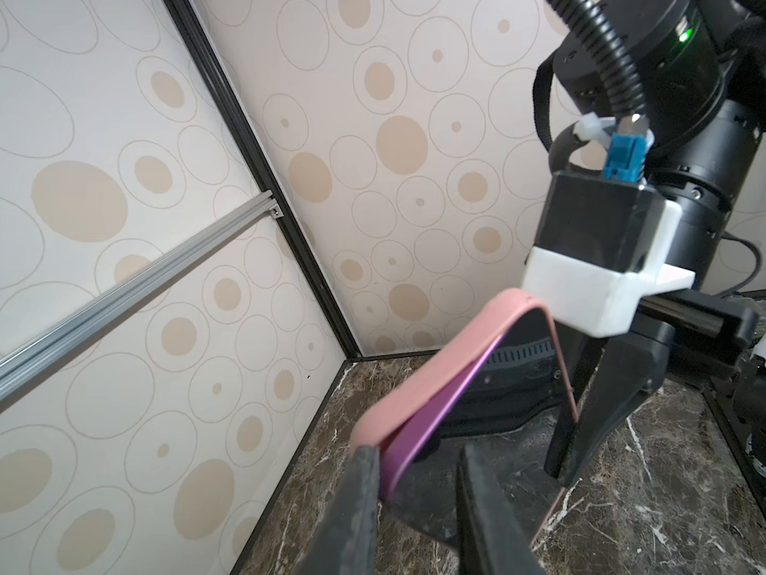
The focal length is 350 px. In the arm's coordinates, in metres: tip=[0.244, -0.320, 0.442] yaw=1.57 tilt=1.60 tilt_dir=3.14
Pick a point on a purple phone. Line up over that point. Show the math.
Purple phone: pixel (436, 414)
Spot straight below the gripper: (414, 464)
Error right in the picture ≈ 0.010 m
Error up in the picture ≈ 0.003 m
Picture right, in the arm's axes = (cos(yaw), sin(yaw)) = (cos(1.57), sin(1.57)) = (0.001, 1.000)
Picture up, in the arm's axes = (-sin(yaw), cos(yaw)) = (-1.000, 0.001)
Move = error right * picture right + error up * picture up = 0.010 * (0.001, 1.000) + 0.003 * (-1.000, 0.001) = (-0.003, 0.010) m
Target = tip + move = (0.244, -0.320) + (-0.003, 0.010) = (0.241, -0.310) m
Length of the move = sqrt((-0.003)^2 + 0.010^2) = 0.010 m
Already lined up (within 0.02 m)? 0.010 < 0.02, so yes
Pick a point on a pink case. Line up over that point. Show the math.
Pink case: pixel (436, 371)
Spot straight below the gripper: (414, 464)
Error right in the picture ≈ 0.012 m
Error up in the picture ≈ 0.012 m
Picture right, in the arm's axes = (cos(yaw), sin(yaw)) = (cos(1.57), sin(1.57)) = (0.001, 1.000)
Picture up, in the arm's axes = (-sin(yaw), cos(yaw)) = (-1.000, 0.001)
Move = error right * picture right + error up * picture up = 0.012 * (0.001, 1.000) + 0.012 * (-1.000, 0.001) = (-0.012, 0.012) m
Target = tip + move = (0.244, -0.320) + (-0.012, 0.012) = (0.232, -0.308) m
Length of the move = sqrt((-0.012)^2 + 0.012^2) = 0.017 m
Already lined up (within 0.02 m)? 0.017 < 0.02, so yes
